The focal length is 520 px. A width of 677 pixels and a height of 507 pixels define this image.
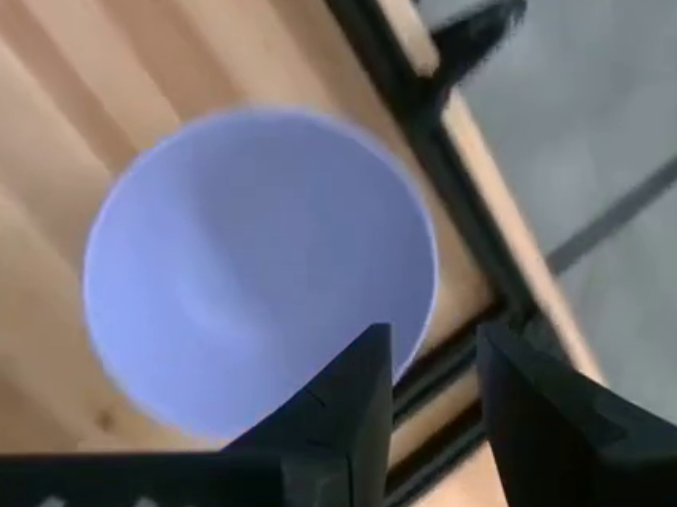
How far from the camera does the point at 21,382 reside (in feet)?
0.933

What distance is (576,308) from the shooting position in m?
1.421

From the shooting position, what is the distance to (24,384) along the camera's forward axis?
11.22 inches

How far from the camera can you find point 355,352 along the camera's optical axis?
9.0 centimetres

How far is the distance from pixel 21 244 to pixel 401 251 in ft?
0.618

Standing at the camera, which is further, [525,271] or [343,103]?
[525,271]

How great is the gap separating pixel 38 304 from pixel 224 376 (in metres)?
0.105

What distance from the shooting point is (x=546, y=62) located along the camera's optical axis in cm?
123.6

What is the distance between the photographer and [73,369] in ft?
0.949

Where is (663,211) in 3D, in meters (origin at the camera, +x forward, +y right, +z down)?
(1.428, 0.960, -0.125)

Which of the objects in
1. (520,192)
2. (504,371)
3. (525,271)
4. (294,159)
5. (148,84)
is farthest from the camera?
(520,192)

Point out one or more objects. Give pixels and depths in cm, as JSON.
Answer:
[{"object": "lavender bowl", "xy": [256, 271], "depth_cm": 28.2}]

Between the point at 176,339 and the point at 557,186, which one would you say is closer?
the point at 176,339

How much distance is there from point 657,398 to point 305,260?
173.6 centimetres

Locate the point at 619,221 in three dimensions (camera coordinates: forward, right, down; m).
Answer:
(1.394, 0.801, -0.093)

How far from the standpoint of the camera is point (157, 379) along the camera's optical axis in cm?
23.2

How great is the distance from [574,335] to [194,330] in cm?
26.4

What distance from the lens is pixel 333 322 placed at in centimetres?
27.4
